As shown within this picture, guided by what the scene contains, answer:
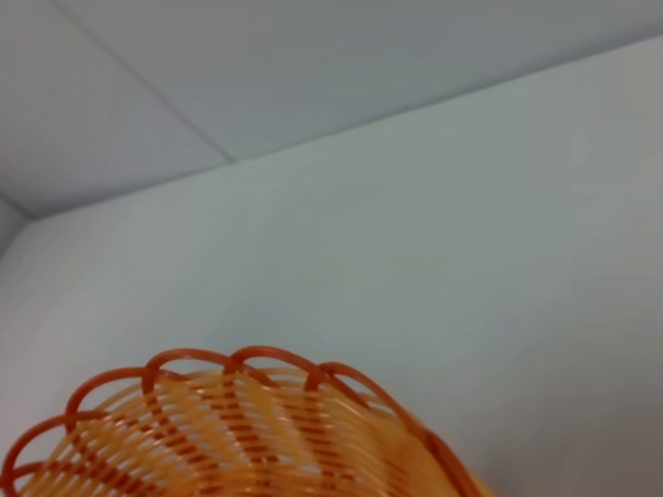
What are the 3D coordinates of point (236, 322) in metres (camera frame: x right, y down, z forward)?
(-0.061, 0.048, 0.495)

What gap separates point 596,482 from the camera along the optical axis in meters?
0.265

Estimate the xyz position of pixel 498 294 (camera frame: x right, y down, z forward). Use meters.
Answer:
(0.076, 0.021, 0.348)

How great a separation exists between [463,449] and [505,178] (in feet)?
0.479

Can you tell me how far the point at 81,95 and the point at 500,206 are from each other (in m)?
0.424

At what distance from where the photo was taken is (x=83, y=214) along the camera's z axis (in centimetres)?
84.6

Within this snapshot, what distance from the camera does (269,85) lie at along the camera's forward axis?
53.8 cm

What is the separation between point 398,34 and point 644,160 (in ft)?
0.567

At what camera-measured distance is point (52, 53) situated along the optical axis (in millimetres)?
625

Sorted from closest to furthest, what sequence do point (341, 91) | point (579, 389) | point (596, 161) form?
point (579, 389) → point (596, 161) → point (341, 91)

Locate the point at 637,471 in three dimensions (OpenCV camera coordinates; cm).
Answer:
(10.2, 7.4, 25.8)

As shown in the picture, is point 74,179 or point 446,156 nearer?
point 446,156

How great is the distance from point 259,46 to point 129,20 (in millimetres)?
104

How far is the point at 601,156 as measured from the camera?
354 mm

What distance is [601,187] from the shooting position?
342 mm

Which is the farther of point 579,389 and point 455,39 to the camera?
point 455,39

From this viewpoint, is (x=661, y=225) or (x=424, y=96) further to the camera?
(x=424, y=96)

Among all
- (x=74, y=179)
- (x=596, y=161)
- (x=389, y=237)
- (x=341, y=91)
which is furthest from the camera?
(x=74, y=179)

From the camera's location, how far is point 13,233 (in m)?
0.992

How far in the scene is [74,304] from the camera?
2.323 ft

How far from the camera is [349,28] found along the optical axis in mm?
461

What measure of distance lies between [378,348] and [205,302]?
0.628ft

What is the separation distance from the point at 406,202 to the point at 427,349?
112 millimetres
